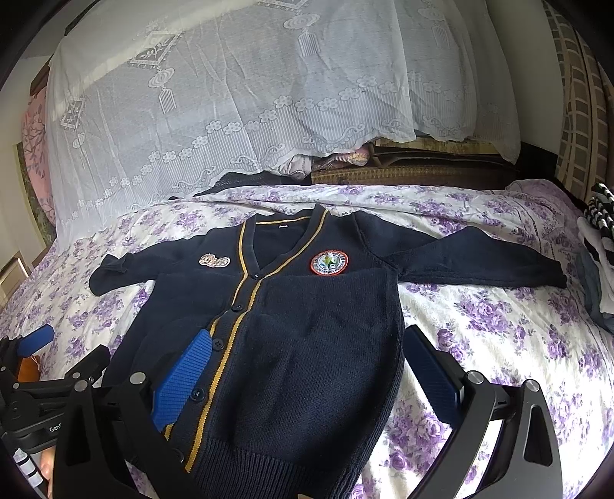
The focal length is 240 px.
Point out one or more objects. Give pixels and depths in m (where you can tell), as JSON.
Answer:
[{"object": "white lace cover", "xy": [250, 96]}, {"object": "round red-rimmed badge", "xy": [329, 263], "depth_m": 0.313}, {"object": "purple-flowered bedspread", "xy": [499, 315], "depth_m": 0.196}]

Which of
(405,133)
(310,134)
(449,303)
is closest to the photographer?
(449,303)

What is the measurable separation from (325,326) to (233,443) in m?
0.141

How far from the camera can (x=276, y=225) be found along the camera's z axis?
0.424 meters

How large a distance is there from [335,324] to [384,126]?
52.7 cm

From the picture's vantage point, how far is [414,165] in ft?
1.905

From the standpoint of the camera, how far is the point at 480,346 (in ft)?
0.571

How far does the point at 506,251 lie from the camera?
26.3 cm

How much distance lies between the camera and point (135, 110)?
1.605ft

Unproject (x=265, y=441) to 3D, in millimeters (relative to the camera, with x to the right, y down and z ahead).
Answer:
(-30, 126, 128)

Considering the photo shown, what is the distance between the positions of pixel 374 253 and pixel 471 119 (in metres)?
0.595

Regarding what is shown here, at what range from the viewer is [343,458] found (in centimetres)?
11.4

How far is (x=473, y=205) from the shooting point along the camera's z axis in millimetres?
347

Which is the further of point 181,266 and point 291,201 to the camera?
point 291,201

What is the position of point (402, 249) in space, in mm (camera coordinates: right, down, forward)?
(131, -17, 310)

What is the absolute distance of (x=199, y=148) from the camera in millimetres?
604

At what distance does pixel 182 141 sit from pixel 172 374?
0.738 meters

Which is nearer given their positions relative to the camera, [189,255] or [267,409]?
[267,409]
